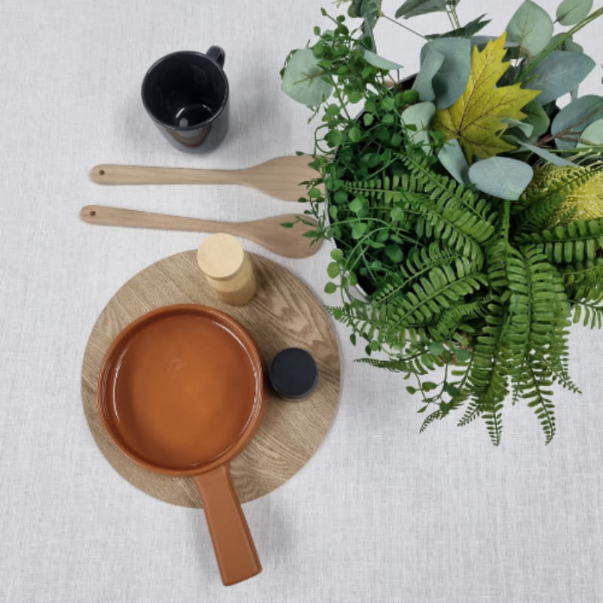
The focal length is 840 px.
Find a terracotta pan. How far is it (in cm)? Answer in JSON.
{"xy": [189, 412], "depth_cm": 92.1}
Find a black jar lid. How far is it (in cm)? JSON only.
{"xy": [293, 374], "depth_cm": 91.2}
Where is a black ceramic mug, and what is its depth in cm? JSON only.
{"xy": [188, 98], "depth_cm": 102.1}
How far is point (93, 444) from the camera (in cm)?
97.7
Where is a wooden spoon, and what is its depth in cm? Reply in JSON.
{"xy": [243, 230], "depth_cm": 98.7}
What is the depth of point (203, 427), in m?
0.917
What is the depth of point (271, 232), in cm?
98.5
